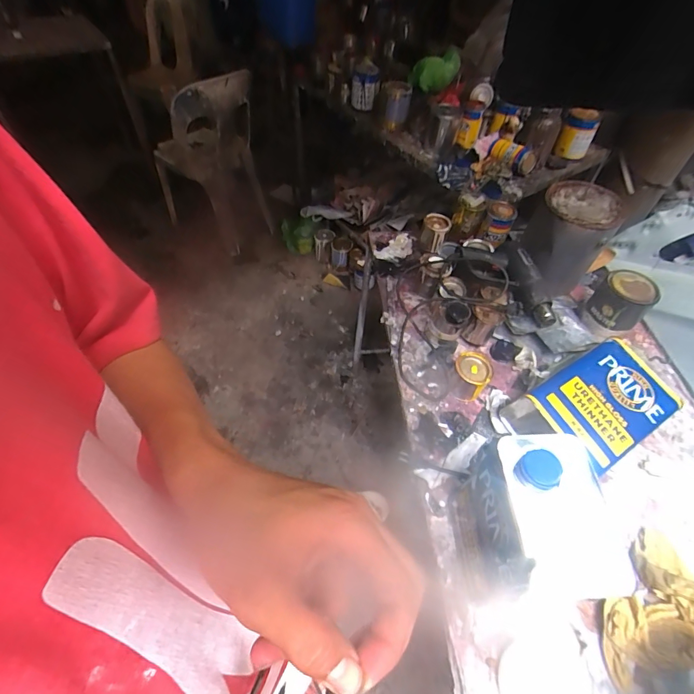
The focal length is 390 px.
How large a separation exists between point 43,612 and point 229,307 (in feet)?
6.088

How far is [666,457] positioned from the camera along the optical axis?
0.725 meters

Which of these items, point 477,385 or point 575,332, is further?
point 575,332

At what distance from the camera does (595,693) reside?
1.679 ft

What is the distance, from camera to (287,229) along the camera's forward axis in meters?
2.236

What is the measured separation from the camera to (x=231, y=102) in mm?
1801

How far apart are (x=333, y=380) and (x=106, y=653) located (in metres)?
1.406

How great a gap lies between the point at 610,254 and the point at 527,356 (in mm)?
439

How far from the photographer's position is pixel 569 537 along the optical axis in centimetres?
59.9

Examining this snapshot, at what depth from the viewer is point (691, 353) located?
1.214 m

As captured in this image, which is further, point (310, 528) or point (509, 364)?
point (509, 364)

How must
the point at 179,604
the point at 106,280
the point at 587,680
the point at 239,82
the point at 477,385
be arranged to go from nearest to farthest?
the point at 179,604
the point at 106,280
the point at 587,680
the point at 477,385
the point at 239,82

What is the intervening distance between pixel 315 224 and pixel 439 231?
121.7cm

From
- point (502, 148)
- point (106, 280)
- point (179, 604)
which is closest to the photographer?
point (179, 604)

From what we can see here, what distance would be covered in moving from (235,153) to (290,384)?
1289 millimetres

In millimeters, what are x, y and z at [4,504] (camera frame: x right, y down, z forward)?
(-142, 65, 163)

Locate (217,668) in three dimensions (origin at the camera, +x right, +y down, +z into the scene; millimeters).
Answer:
(-94, 233, 284)

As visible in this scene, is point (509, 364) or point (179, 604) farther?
point (509, 364)

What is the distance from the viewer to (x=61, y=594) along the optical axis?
7.55 inches

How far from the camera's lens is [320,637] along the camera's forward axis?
163 mm

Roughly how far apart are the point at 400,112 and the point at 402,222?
1.655 feet

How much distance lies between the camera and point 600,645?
1.781ft

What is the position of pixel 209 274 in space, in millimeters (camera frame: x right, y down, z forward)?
(-788, -414, 2249)
